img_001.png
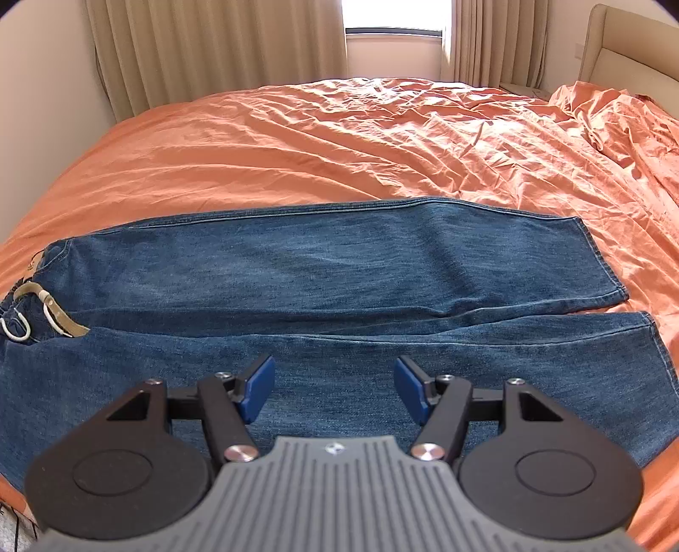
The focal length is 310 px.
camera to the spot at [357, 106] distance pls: around 76.3 cm
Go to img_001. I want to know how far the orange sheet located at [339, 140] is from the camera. around 59.0 cm
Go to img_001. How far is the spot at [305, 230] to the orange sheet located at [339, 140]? around 28.4 cm
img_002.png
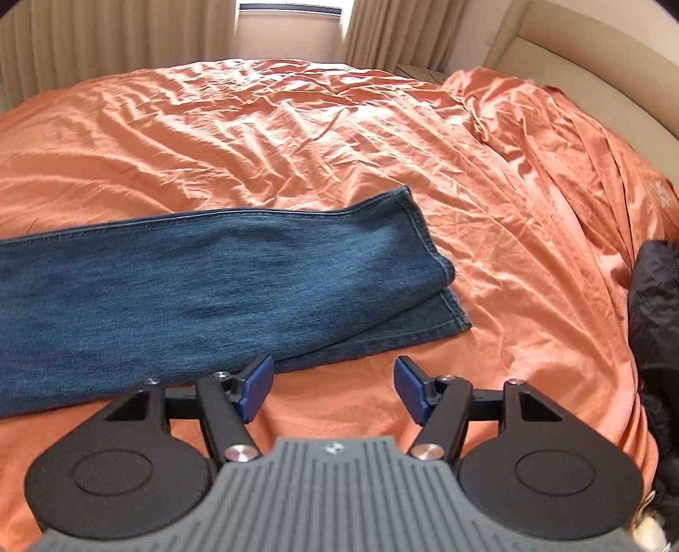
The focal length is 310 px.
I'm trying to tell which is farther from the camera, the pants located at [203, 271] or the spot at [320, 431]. the pants located at [203, 271]
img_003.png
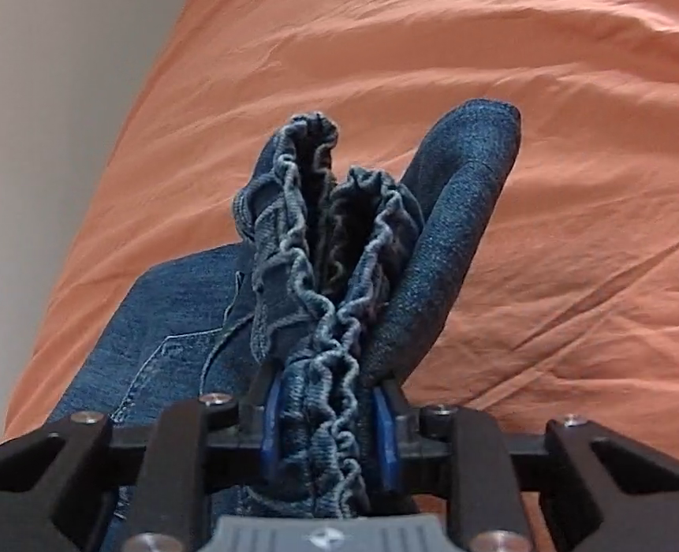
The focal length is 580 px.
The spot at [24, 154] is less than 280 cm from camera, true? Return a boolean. true
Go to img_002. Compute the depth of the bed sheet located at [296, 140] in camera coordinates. around 51.8 cm
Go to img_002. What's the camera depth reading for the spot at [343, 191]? around 45.8 cm
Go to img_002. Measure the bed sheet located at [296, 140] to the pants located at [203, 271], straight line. around 31.2 cm
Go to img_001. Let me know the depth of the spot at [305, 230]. around 41.1 cm
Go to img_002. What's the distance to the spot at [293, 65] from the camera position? around 86.0 cm
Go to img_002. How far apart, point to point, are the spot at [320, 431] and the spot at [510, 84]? around 109.7 cm
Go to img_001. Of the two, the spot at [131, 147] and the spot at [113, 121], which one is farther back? the spot at [113, 121]
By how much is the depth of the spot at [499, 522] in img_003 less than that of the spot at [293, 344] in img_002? 22.9 cm
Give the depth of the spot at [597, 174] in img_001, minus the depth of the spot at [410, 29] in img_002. -85.9 cm
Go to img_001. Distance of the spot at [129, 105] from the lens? around 146.7 cm
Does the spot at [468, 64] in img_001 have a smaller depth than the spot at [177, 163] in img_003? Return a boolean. false
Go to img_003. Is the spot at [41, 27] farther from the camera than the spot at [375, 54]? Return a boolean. true
